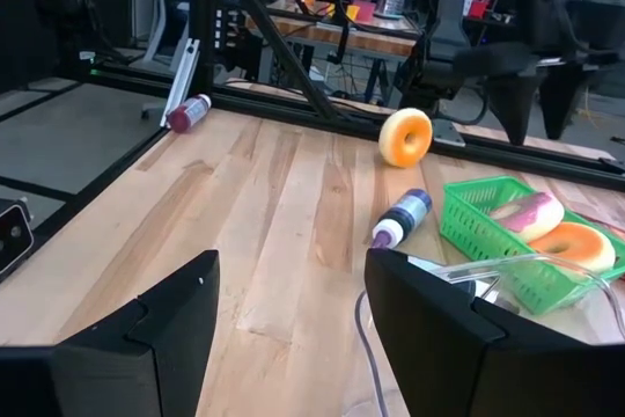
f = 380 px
Input: After going 10 inches forward, am I still short of the green basket at (543, 289)?
Output: Nope
Input: How should I move, left or right, to get my gripper in line with the small bottle at (399, 220)?
Output: Right
Input: Camera frame question: should the TCP go up or down to point at the green basket at (543, 289)?
Output: Down
Input: Please say whether the green basket at (543, 289) lies to the right of the robot's hand.
Output: Yep
